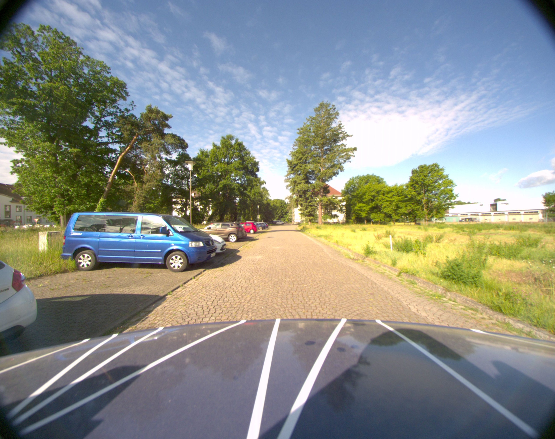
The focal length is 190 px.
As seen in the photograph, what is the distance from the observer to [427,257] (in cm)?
734

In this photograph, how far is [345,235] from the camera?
19.1 metres

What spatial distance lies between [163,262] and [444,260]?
31.6 feet

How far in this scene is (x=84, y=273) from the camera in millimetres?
6262

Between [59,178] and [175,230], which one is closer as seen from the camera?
[175,230]

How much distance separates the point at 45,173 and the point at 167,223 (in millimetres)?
33342

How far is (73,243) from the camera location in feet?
20.5

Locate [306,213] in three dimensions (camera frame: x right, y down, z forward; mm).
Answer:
(6786, -1936, 47002)

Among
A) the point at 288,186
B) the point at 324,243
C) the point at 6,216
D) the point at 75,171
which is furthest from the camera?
the point at 6,216

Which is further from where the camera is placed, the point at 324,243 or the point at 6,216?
the point at 6,216

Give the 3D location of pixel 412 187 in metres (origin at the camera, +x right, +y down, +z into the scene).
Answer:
(24.05, -6.12, 34.94)

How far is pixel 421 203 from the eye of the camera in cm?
3932

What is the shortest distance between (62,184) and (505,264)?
42.2 m

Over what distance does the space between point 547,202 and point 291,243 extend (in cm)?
12341

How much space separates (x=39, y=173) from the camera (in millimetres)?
26502

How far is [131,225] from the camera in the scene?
635 cm

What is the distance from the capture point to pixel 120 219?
21.1 feet

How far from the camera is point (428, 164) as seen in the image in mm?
34797

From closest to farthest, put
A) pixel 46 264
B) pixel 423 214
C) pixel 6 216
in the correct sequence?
pixel 46 264 < pixel 423 214 < pixel 6 216

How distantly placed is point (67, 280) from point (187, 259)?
3.50m

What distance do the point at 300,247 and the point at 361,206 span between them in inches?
1684

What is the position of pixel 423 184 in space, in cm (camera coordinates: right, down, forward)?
(2538, -655, 3419)

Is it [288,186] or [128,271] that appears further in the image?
[288,186]
